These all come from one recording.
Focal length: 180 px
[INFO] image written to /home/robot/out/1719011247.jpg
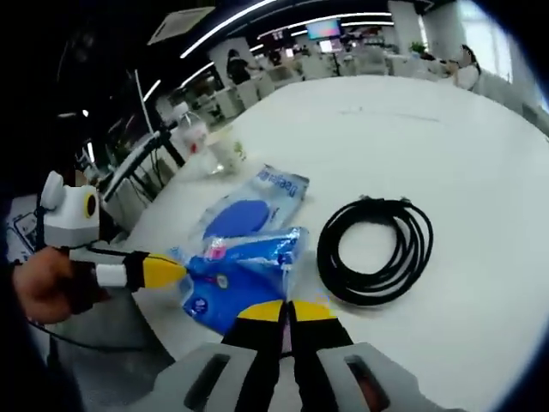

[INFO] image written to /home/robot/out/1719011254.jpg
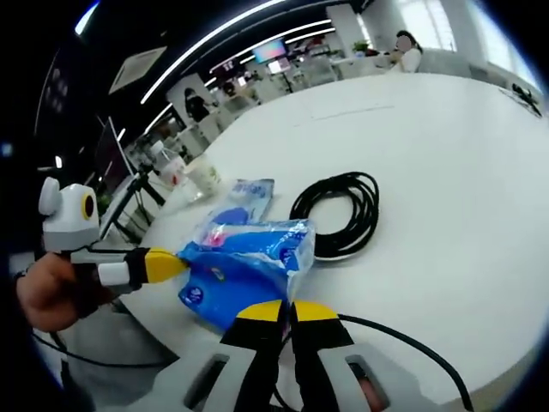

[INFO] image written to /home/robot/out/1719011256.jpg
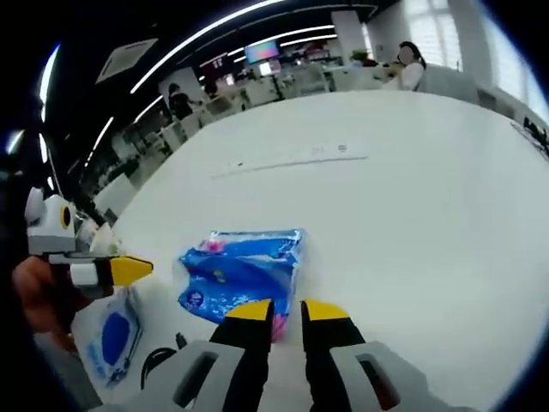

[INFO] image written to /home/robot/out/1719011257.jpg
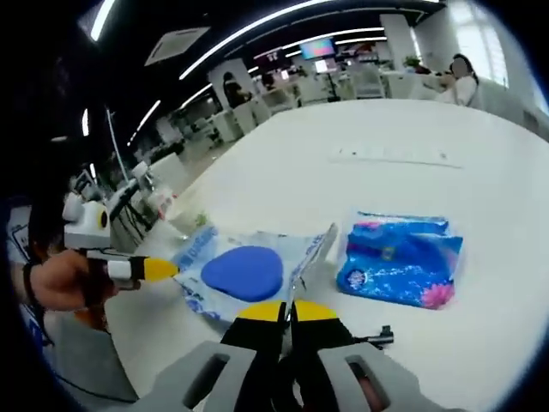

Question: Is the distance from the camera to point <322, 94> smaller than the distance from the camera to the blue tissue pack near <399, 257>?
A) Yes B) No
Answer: B) No

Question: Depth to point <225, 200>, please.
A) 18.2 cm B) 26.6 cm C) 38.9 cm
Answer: C) 38.9 cm

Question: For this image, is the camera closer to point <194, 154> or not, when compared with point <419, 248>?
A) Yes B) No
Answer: B) No

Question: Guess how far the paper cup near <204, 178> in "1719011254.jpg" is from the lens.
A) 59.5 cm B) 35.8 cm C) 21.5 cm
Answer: B) 35.8 cm

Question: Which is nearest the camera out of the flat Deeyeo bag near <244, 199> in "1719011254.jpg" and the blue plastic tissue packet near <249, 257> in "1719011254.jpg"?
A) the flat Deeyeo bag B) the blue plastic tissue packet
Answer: B) the blue plastic tissue packet

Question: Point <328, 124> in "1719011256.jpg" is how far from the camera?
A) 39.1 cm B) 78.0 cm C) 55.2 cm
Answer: A) 39.1 cm

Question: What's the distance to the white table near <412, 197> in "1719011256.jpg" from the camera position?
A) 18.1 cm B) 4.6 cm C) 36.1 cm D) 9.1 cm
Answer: A) 18.1 cm

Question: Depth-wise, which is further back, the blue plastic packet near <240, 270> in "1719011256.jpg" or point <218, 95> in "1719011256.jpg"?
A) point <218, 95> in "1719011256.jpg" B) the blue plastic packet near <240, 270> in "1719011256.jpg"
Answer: A) point <218, 95> in "1719011256.jpg"

